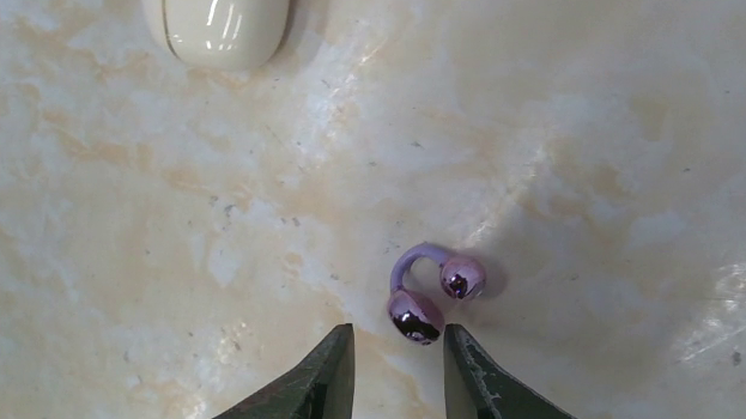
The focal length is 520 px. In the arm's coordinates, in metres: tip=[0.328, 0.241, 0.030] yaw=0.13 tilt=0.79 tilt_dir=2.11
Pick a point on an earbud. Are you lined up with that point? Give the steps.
Earbud: at (414, 314)
Where the gripper would land if lowered vertically: (406, 330)
Offset right in the picture: about 0.003 m
Offset up in the picture: about 0.006 m
Picture right, in the arm's axes = (cos(yaw), sin(yaw)) = (cos(0.13), sin(0.13)) = (0.992, 0.130)
Picture up, in the arm's axes = (-sin(yaw), cos(yaw)) = (-0.130, 0.992)
Move = offset right * picture right + offset up * picture up = 0.003 * (0.992, 0.130) + 0.006 * (-0.130, 0.992) = (0.002, 0.006) m
Target = tip + move = (0.328, 0.241) + (0.002, 0.006) = (0.330, 0.247) m
Length of the move = sqrt(0.002^2 + 0.006^2) = 0.006 m
Lined up (within 0.02 m)? 0.006 < 0.02, so yes
